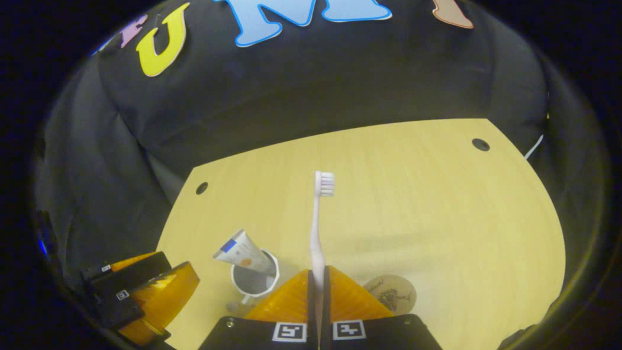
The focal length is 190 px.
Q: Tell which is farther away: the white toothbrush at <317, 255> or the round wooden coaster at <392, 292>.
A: Comparing the white toothbrush at <317, 255> with the round wooden coaster at <392, 292>, the object at greater depth is the round wooden coaster.
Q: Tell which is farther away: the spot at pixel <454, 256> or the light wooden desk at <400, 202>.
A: Comparing the spot at pixel <454, 256> with the light wooden desk at <400, 202>, the object at greater depth is the light wooden desk at <400, 202>.
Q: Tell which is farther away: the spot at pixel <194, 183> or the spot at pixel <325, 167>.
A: Comparing the spot at pixel <194, 183> with the spot at pixel <325, 167>, the object at greater depth is the spot at pixel <194, 183>.
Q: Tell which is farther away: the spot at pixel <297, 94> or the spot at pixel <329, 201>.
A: Comparing the spot at pixel <297, 94> with the spot at pixel <329, 201>, the object at greater depth is the spot at pixel <297, 94>.
